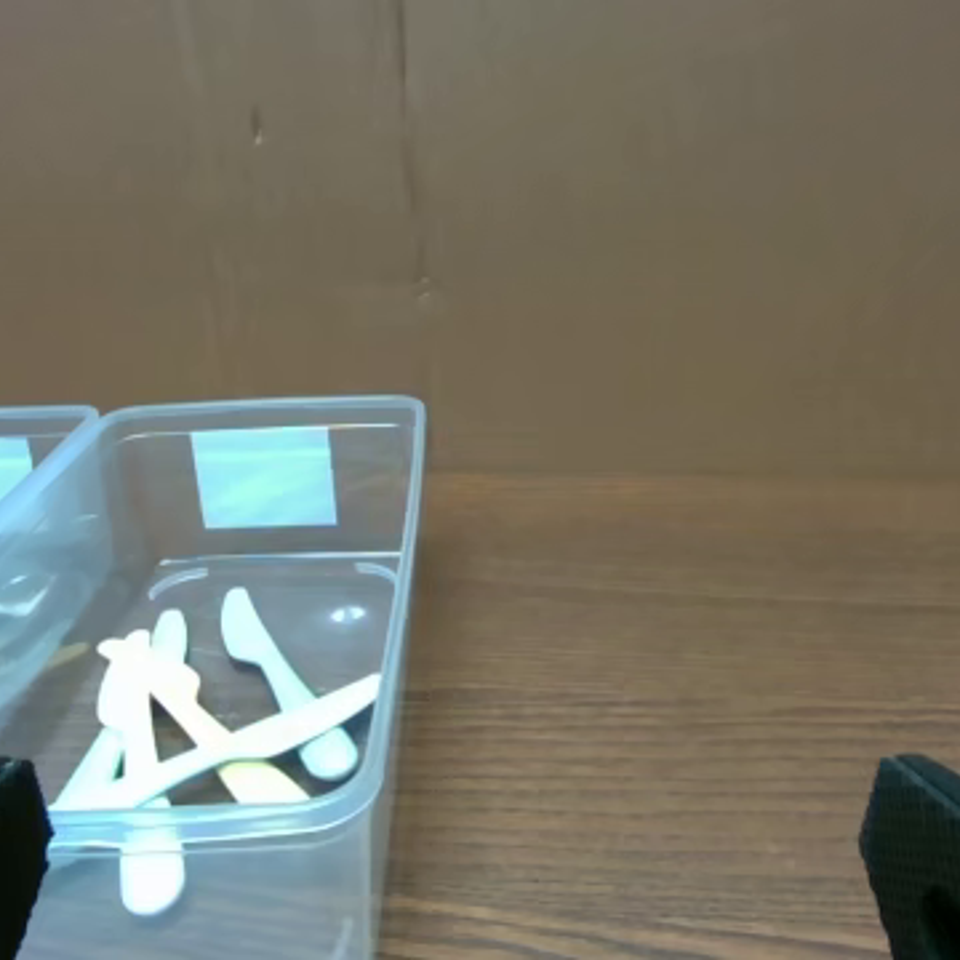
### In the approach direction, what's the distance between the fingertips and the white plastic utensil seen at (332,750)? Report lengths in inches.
about 8 inches

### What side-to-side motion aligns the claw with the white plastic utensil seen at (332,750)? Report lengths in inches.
2 inches to the left

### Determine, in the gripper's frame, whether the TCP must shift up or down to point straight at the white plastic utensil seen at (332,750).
down

